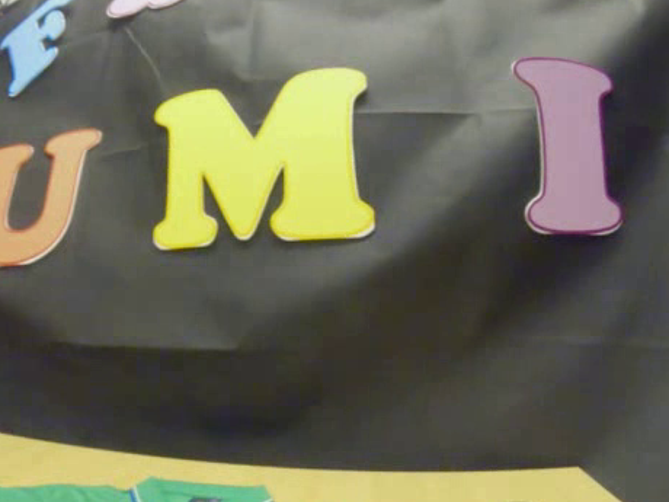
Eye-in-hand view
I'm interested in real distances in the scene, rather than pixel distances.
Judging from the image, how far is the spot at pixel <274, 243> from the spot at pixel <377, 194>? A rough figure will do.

Around 0.16 m

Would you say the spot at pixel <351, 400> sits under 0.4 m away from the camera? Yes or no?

No

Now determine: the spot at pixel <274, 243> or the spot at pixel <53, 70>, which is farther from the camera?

The spot at pixel <53, 70>

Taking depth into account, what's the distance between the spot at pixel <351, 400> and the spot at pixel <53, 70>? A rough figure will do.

Around 1.00 m

